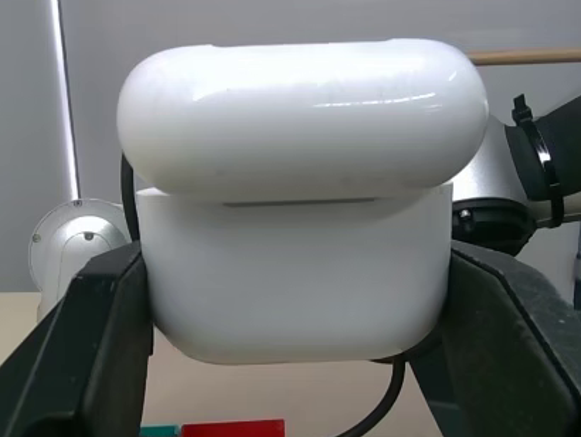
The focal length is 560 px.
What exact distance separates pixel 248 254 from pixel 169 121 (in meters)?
0.026

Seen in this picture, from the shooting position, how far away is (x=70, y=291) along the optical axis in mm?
74

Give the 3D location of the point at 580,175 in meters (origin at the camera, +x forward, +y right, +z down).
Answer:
(0.263, 0.130, -0.019)

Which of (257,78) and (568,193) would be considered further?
(568,193)

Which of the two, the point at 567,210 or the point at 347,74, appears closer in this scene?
the point at 347,74

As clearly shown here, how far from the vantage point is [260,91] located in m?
0.071

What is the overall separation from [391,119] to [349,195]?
0.52 inches

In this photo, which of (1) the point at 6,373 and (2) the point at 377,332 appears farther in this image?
(2) the point at 377,332

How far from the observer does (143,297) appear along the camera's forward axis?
0.089 m

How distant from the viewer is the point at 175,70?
0.072 metres

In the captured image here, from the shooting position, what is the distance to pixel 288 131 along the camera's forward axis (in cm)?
7.2

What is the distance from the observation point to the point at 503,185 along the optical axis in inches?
10.33

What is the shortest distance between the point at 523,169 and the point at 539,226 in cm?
3.1

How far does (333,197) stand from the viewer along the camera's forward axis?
0.082 metres

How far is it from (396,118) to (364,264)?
0.083ft

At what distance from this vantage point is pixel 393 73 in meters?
0.074

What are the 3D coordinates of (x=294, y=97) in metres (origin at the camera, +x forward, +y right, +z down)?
(0.072, 0.000, -0.015)

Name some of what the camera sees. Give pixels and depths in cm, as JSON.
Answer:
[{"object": "white case", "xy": [296, 207], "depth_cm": 8.5}]
